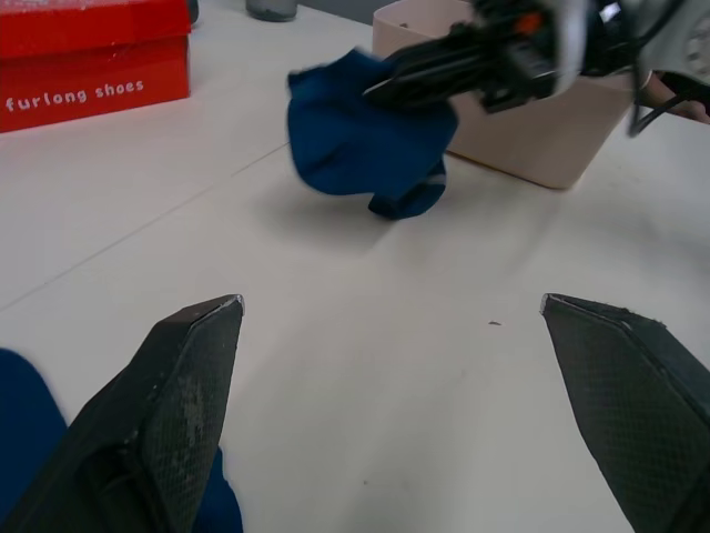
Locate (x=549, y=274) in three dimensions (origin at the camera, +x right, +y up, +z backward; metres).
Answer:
(0.134, -0.006, -0.299)

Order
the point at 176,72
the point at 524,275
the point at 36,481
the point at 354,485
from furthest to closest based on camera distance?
the point at 176,72, the point at 524,275, the point at 354,485, the point at 36,481

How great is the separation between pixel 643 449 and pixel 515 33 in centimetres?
21.3

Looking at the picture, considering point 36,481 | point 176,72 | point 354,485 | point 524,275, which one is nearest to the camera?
point 36,481

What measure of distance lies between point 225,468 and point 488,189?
0.957ft

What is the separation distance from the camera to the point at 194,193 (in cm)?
32.2

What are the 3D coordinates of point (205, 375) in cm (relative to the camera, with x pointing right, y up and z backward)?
(-2.6, -1.9, -7.6)

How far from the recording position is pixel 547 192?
37.6cm

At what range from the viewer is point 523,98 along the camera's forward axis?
231mm

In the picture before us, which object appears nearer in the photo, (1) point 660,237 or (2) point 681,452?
(2) point 681,452

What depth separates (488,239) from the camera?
321mm

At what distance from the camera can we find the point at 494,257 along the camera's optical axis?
0.307 m

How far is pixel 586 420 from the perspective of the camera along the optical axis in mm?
84

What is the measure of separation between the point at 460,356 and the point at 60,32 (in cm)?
36.3

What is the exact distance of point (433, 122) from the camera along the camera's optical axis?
25.5cm

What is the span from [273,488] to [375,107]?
0.196 m

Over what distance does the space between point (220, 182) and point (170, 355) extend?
0.290 meters

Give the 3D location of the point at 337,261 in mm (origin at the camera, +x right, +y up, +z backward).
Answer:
(-10, 3, -284)

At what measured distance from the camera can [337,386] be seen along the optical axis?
0.718ft

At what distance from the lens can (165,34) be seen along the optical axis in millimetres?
372

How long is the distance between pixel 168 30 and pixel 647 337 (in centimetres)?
41.9

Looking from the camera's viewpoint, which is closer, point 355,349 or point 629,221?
point 355,349
